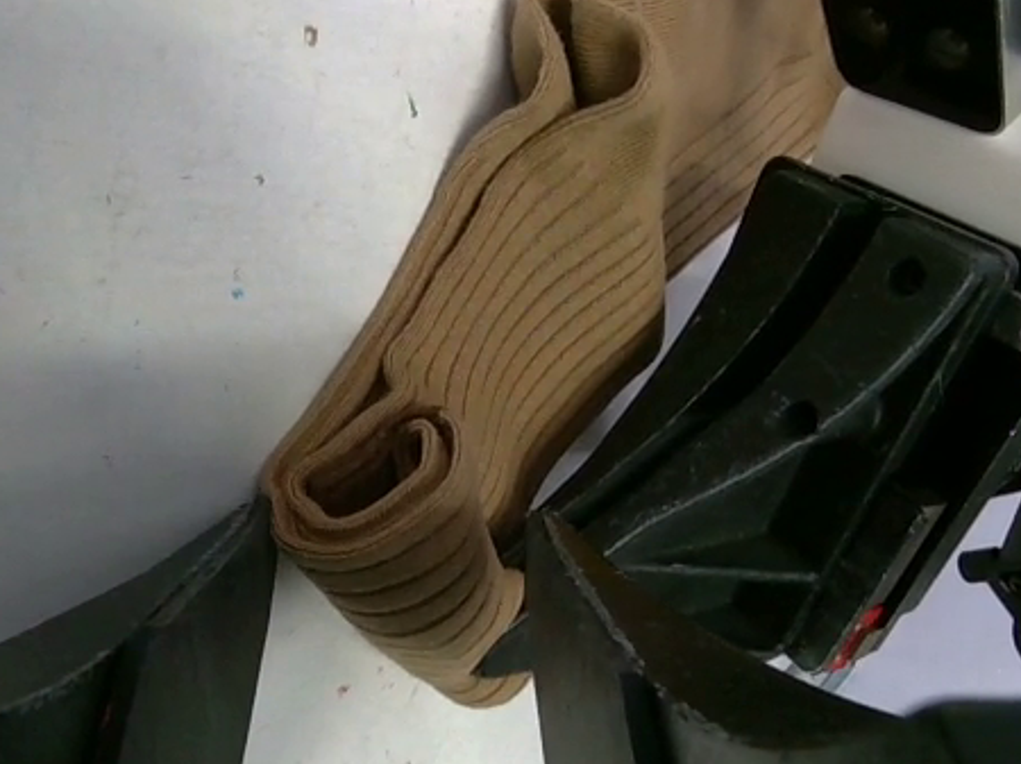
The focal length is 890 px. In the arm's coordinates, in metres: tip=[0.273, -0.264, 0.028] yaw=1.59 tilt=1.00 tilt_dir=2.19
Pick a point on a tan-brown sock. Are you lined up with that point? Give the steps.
Tan-brown sock: at (475, 404)
Going straight down, the gripper lands at: (392, 525)
Offset right in the picture ~ 0.036 m
Offset up in the picture ~ 0.009 m
Picture right, in the arm's axes = (cos(yaw), sin(yaw)) = (cos(1.59), sin(1.59)) = (-0.019, 1.000)
Picture up, in the arm's axes = (-sin(yaw), cos(yaw)) = (-1.000, -0.019)
Move = offset right * picture right + offset up * picture up = 0.036 * (-0.019, 1.000) + 0.009 * (-1.000, -0.019) = (-0.010, 0.036) m
Target = tip + move = (0.273, -0.264) + (-0.010, 0.036) = (0.263, -0.228) m
Length of the move = sqrt((-0.010)**2 + 0.036**2) = 0.037 m
Lined up (within 0.02 m)? 0.037 >= 0.02, so no
